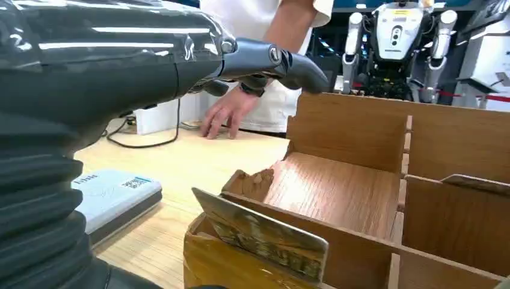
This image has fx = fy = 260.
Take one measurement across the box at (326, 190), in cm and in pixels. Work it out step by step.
True size ≈ 14.8 cm
Edge pixels: (223, 190), (489, 191)
Size in the image = √((489 − 223)² + (191 − 190)²) = 266 px
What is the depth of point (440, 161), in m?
0.209
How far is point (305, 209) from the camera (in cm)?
20.0
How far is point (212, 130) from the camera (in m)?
0.570
